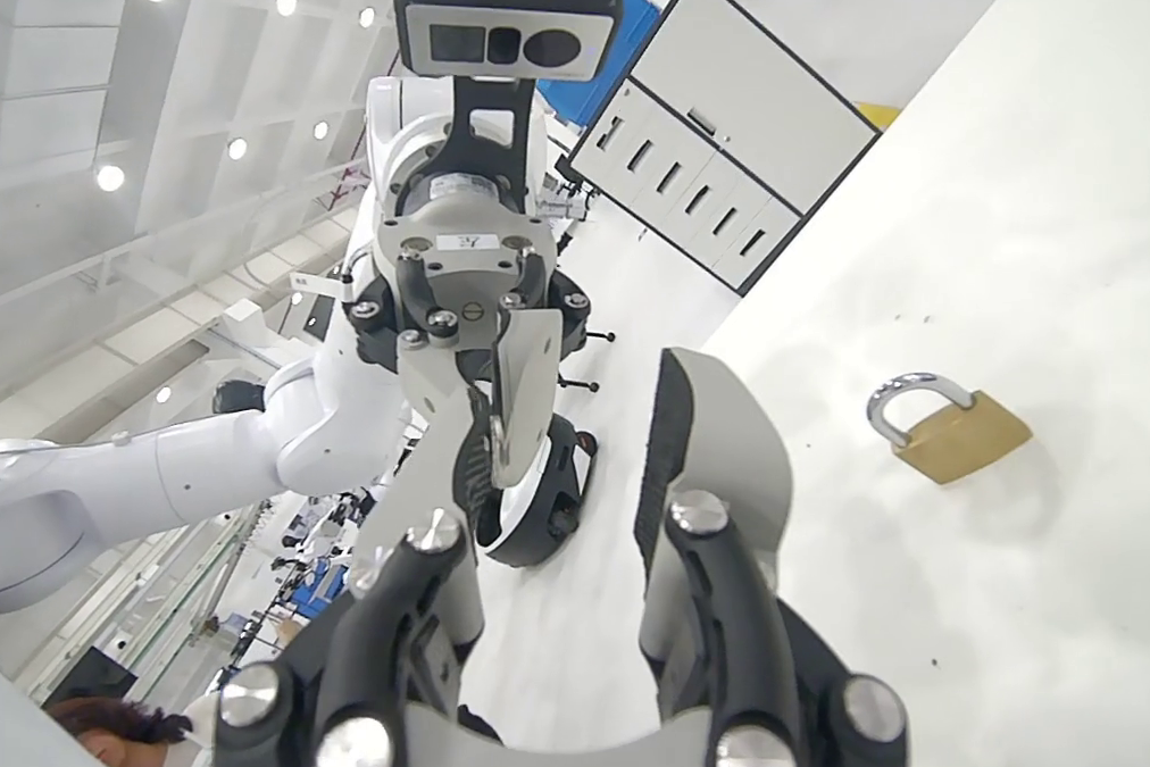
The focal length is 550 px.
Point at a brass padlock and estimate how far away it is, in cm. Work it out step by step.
Location: (976, 431)
Edges: (916, 469), (967, 391)
Apparent size = sqrt((967 - 916)**2 + (469 - 391)**2) = 93 px
Real size ~ 4.1 cm
Distance = focal length * real size / apparent size = 550 * 4.1 / 93 = 24.2 cm
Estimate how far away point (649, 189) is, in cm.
215.3
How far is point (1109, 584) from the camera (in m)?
0.167
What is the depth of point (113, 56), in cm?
312.1
